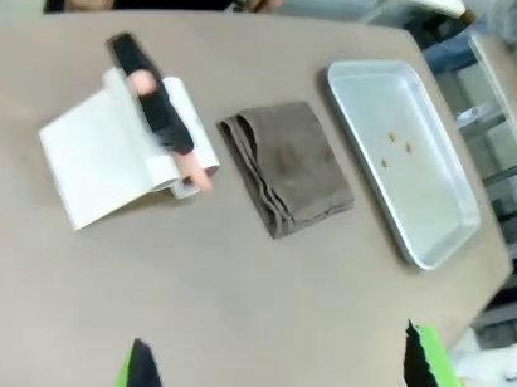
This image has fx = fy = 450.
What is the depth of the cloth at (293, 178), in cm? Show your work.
Actual size ≈ 16.1 cm
Edge pixels: (262, 108), (314, 223)
Size in the image = √((314 − 262)² + (223 − 108)²) = 126 px
Distance from the camera = focal length × actual size ÷ size in the image = 450 × 16.1 ÷ 126 = 57.5 cm
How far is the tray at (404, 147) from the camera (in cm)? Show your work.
Actual size ≈ 37.4 cm
Edge pixels: (364, 60), (452, 254)
Size in the image = √((452 − 364)² + (254 − 60)²) = 213 px
Distance from the camera = focal length × actual size ÷ size in the image = 450 × 37.4 ÷ 213 = 79.0 cm
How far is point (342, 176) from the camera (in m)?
0.634
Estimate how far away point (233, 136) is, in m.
0.519
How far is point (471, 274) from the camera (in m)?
0.832
